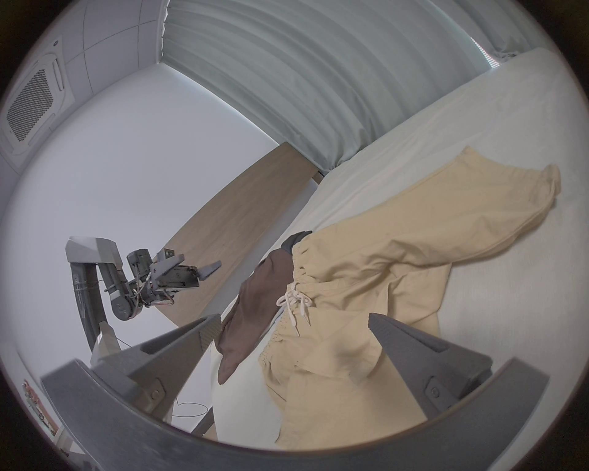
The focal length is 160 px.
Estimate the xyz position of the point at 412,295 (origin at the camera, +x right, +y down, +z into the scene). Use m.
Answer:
(0.127, 0.063, 0.140)

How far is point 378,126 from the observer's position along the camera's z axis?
0.834 m

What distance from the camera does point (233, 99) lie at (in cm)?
108.7

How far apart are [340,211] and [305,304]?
0.345m

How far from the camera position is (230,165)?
1068mm

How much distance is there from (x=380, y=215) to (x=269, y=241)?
802 millimetres

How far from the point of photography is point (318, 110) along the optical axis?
3.080ft

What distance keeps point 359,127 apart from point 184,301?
1.476m

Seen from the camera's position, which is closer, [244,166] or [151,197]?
[151,197]

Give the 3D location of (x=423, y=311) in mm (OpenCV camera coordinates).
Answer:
(136, 78, 128)

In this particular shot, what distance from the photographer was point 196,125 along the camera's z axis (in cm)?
99.8

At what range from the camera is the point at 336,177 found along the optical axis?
3.087ft

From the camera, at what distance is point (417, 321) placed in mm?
128

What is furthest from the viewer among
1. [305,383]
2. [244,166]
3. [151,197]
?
[244,166]

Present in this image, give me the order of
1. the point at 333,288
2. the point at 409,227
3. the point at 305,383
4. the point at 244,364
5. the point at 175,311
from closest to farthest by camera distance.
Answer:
the point at 305,383 → the point at 409,227 → the point at 333,288 → the point at 244,364 → the point at 175,311

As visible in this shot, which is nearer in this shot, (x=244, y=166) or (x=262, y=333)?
(x=262, y=333)

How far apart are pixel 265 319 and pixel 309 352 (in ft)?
0.594

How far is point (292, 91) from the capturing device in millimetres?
895

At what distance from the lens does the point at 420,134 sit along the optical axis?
41.1 cm

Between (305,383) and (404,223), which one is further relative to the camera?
(404,223)

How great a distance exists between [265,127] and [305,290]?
1423mm

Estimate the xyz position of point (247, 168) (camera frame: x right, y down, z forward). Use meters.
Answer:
(-0.332, -0.483, 1.062)

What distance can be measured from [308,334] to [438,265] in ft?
0.683
